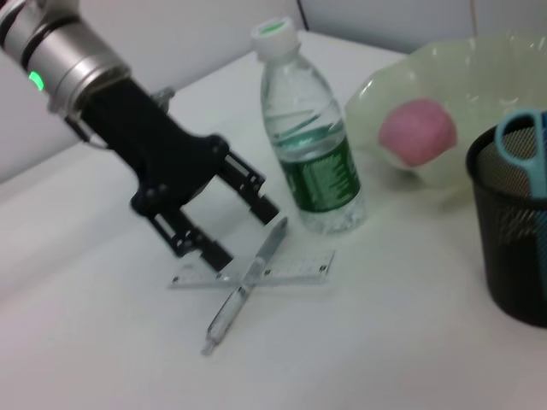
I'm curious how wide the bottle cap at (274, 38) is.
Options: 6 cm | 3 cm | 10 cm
3 cm

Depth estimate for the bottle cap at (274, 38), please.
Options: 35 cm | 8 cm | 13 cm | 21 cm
35 cm

